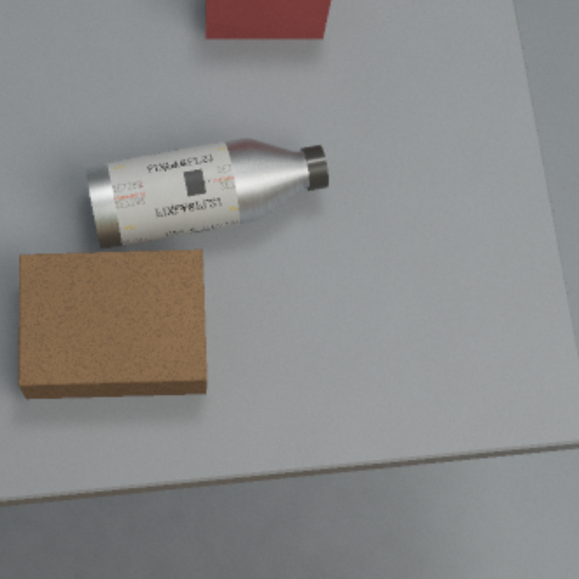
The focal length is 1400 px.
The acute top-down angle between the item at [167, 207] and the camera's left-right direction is 12°.
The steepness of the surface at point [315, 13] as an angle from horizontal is 90°.
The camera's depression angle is 73°.
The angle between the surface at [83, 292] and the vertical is 90°.
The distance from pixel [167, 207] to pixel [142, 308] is 3 in.
